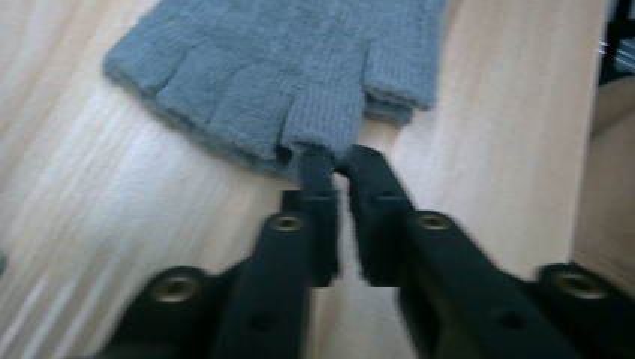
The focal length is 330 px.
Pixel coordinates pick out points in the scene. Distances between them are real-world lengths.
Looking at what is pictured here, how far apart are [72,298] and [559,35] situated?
0.774ft

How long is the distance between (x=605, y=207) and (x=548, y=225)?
0.134ft

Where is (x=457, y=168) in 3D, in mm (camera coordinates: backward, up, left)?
(-135, 5, -58)

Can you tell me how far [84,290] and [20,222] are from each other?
0.033 meters

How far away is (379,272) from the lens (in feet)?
0.268

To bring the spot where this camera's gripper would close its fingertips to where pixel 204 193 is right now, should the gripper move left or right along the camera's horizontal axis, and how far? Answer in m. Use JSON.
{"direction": "left", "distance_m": 0.046}

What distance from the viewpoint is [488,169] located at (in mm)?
136

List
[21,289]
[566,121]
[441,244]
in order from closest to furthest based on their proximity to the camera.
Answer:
1. [441,244]
2. [21,289]
3. [566,121]

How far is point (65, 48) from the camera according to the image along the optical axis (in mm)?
127

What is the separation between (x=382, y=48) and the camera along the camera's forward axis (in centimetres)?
12.4

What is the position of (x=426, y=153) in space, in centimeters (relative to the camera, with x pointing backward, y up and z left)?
(-13.5, 1.1, -4.5)

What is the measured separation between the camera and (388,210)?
0.079 meters

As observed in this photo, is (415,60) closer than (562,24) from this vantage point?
Yes

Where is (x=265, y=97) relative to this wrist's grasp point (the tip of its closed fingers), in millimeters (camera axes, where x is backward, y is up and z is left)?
(-1, 23, 22)

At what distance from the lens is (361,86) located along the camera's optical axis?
0.117m

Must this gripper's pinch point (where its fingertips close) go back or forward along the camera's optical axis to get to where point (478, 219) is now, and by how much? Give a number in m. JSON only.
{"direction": "forward", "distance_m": 0.022}

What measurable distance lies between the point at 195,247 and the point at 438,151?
0.335 feet

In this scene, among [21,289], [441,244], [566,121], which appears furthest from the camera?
[566,121]

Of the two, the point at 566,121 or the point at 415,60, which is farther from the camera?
the point at 566,121

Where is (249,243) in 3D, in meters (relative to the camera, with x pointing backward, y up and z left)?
(-0.117, -0.023, 0.025)

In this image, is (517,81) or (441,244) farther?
(517,81)

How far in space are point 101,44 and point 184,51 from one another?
0.045m

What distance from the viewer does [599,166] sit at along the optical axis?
15.6cm

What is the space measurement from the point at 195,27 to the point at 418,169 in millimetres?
101

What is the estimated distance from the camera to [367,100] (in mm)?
120

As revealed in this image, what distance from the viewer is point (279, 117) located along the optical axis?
0.107 metres

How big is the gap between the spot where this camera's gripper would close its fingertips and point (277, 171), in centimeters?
1.9
